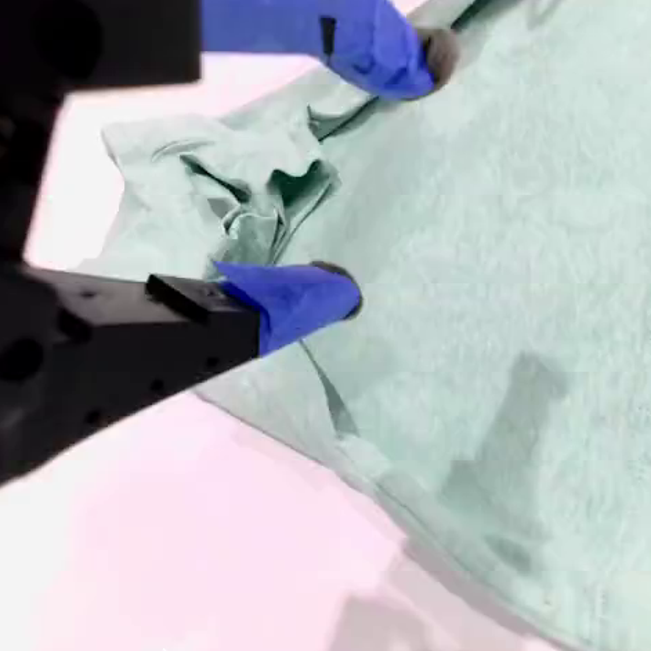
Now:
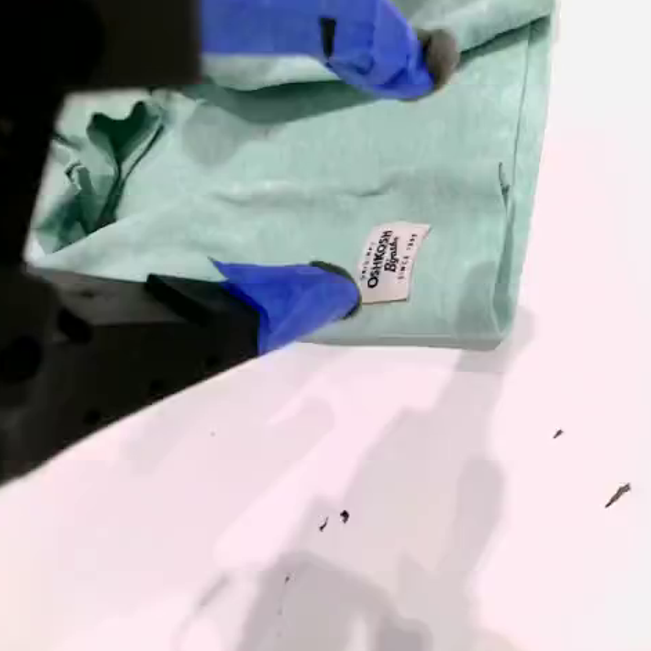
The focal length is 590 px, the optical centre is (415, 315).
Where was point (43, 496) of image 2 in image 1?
[284, 505]
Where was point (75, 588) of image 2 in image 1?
[331, 616]
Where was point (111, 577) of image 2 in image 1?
[378, 609]
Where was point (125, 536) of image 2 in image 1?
[392, 562]
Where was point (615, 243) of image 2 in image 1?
out of view
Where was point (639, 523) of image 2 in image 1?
out of view
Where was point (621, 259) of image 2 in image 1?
out of view
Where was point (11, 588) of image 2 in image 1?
[249, 606]
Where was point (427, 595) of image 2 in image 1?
out of view
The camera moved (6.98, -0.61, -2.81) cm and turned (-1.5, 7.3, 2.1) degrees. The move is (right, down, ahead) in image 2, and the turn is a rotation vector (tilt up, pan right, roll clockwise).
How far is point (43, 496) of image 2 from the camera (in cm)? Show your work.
Same point in image 1: (284, 505)
Lens distortion: too large to triangulate
Estimated depth: about 22.5 cm
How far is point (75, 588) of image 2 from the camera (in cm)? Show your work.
Same point in image 1: (331, 616)
Lens distortion: too large to triangulate
Estimated depth: about 20.4 cm
